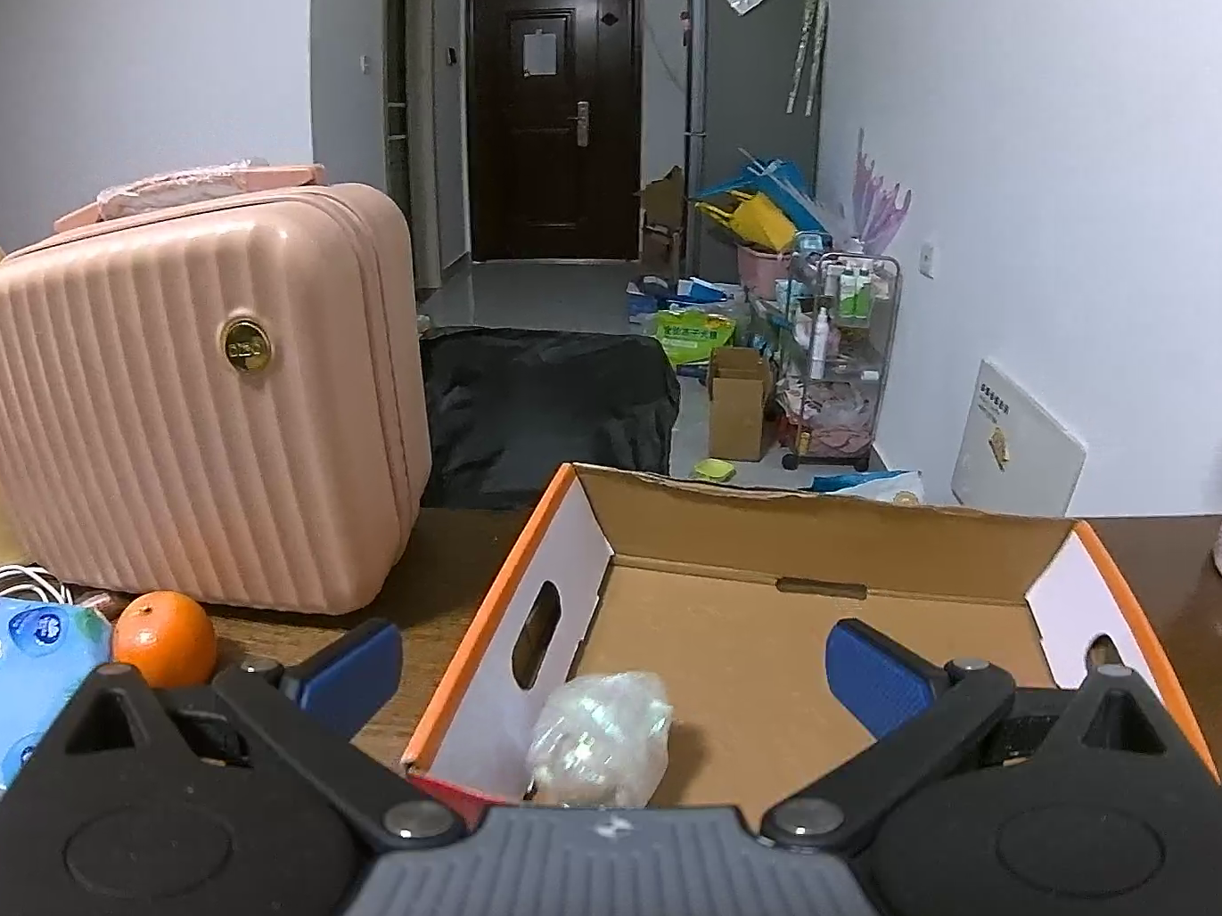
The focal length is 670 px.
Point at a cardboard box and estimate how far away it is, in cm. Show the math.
Location: (741, 375)
Edge pixels: (710, 403), (766, 403)
Span in the image = 766 - 710 = 56 px
Real span ≈ 16.9 cm
Depth = focal length × real span / span in the image = 670 × 16.9 / 56 = 202.2 cm
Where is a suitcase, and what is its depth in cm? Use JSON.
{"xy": [196, 387], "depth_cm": 27.7}
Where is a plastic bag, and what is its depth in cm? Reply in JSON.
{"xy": [602, 729], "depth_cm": 24.5}
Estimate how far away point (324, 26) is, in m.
2.002
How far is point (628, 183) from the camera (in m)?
4.269
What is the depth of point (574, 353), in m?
1.107
